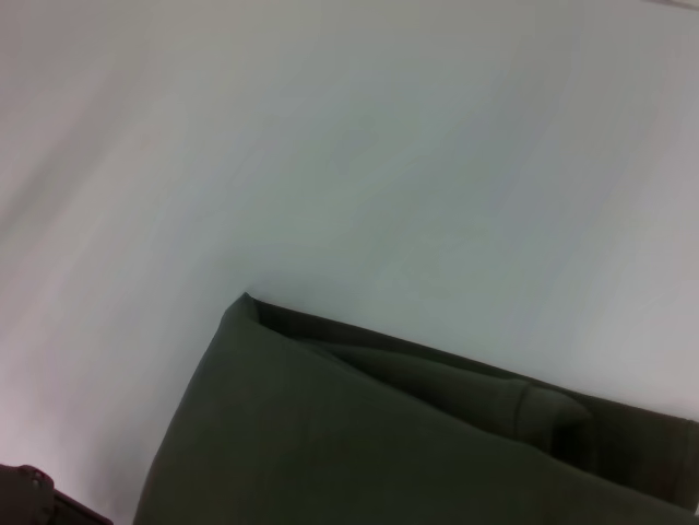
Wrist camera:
- the depth at the spot at (x=447, y=351) (cm)?
- Around 32.8 cm.
- How far does the camera sit from the spot at (x=237, y=183) (cm)?
- The spot at (x=237, y=183) sits about 43.5 cm away.
- dist the spot at (x=353, y=353) to the spot at (x=81, y=126) (cm)?
- The distance is about 32.8 cm.
- Depth-wise, the spot at (x=81, y=126) or the spot at (x=446, y=360): which comes first?
- Pretty sure it's the spot at (x=446, y=360).
- Which is at less depth: the spot at (x=680, y=431) or the spot at (x=353, y=353)?
- That would be the spot at (x=680, y=431).
- Compute the norm of the vector from the spot at (x=446, y=360) to the spot at (x=447, y=351). In cm, please.
- Looks like 0.5 cm.
